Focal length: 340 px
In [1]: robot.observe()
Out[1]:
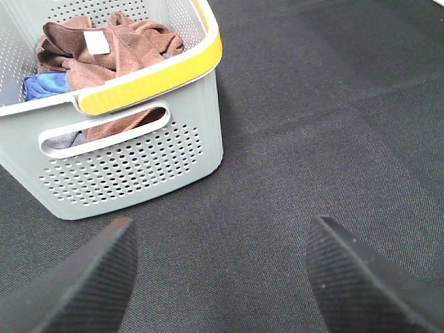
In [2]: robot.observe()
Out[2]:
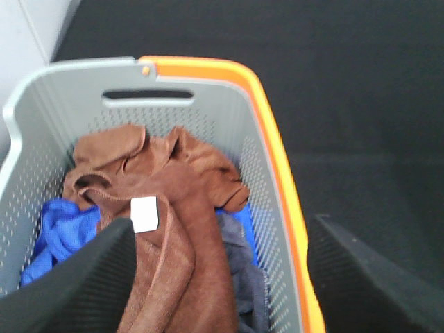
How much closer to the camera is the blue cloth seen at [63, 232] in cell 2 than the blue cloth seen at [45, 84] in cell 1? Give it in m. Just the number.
0.112
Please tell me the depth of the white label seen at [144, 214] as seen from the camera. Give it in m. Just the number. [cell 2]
0.350
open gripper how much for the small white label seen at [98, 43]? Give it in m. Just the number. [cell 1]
0.027
